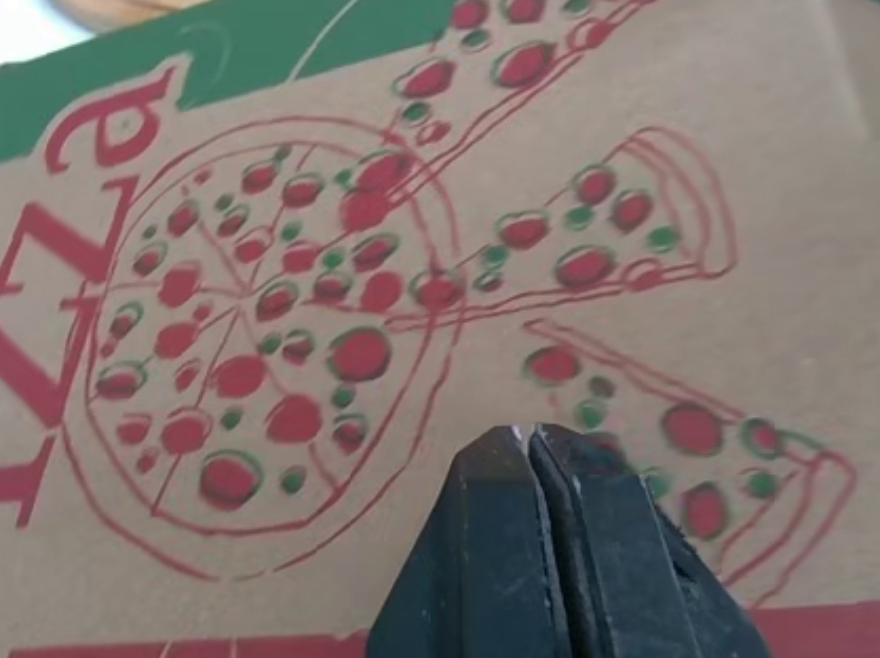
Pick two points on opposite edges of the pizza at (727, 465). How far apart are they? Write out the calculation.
Real size ≈ 4.0 cm
Endpoints: (590, 335), (813, 548)
Size in the image = √((813 - 590)² + (548 - 335)²) = 308 px
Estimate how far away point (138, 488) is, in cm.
13.0
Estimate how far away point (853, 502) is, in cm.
9.3
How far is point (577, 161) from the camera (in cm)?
13.2
